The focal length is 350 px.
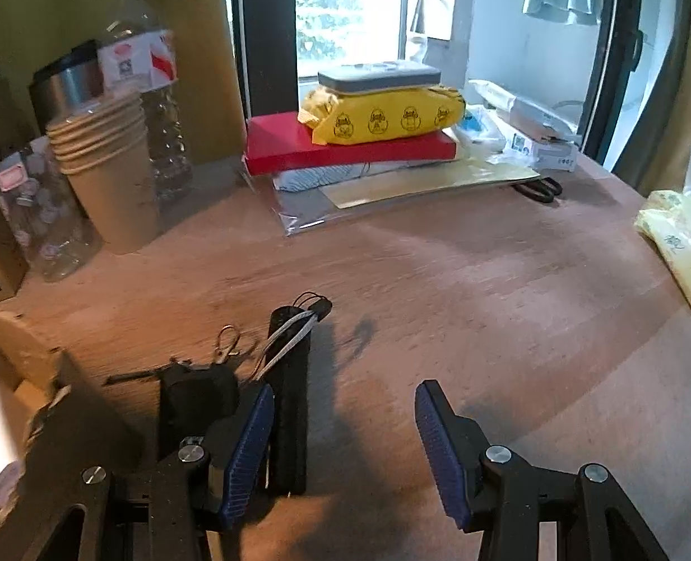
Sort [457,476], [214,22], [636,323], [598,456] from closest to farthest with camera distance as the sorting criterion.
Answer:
[457,476] → [598,456] → [636,323] → [214,22]

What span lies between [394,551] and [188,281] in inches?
7.45

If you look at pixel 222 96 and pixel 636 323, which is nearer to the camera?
pixel 636 323

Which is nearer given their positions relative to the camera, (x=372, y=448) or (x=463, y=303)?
(x=372, y=448)

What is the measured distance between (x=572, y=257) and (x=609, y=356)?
0.089 meters

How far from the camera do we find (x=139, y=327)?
6.97 inches

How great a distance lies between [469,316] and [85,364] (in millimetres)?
224

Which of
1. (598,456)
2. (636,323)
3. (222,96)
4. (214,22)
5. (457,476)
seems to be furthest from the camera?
(222,96)

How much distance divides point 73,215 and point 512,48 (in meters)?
2.480

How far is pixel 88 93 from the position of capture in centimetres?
20.1

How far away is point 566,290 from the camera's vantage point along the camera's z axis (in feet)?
0.639

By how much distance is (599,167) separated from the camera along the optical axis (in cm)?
35.2

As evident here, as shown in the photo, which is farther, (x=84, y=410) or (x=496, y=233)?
(x=496, y=233)

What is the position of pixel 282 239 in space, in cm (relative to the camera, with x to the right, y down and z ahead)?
(-4.3, -2.8, 23.3)

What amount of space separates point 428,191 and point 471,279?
0.099m

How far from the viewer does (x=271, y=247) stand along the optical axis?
0.228 metres

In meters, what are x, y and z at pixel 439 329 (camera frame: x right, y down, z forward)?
(0.049, 0.025, 0.176)

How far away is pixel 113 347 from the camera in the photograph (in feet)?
0.544

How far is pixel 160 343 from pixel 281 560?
129mm

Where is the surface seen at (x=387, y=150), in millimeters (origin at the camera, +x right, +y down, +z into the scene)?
(35, -108, 271)

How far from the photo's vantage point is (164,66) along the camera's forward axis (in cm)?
20.4

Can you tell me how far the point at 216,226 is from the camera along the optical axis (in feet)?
0.811

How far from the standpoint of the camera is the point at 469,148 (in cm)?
29.8
